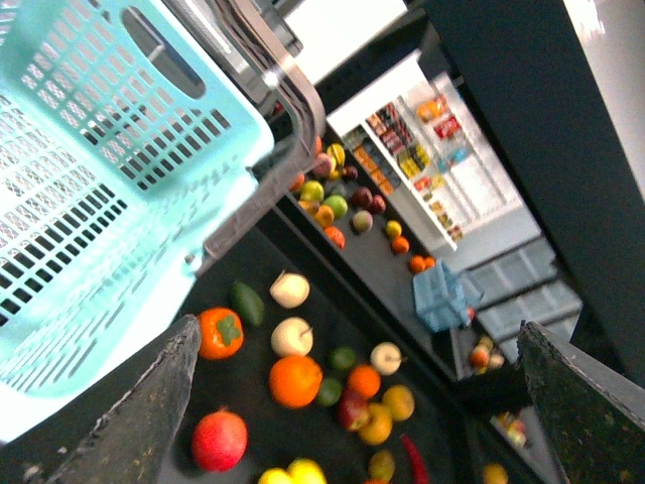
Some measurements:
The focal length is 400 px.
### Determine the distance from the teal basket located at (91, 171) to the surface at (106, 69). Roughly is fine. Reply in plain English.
The direct distance between the teal basket located at (91, 171) and the surface at (106, 69) works out to 5 inches.

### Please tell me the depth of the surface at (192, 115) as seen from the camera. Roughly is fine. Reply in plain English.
From where the picture was taken, the surface at (192, 115) is about 17 inches away.

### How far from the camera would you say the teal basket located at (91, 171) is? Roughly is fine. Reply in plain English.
The image puts the teal basket located at (91, 171) at a depth of 18 inches.

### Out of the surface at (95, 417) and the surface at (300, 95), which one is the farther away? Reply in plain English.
Comparing the surface at (95, 417) with the surface at (300, 95), the object at greater depth is the surface at (300, 95).

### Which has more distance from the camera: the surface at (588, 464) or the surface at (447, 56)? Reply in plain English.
Of the surface at (447, 56) and the surface at (588, 464), the one with the larger depth is the surface at (447, 56).

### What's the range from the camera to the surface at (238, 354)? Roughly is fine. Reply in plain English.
The distance between the lens and the surface at (238, 354) is 29 inches.

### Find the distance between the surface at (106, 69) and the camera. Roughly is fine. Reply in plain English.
Relative to the camera, the surface at (106, 69) sits at a depth of 16 inches.

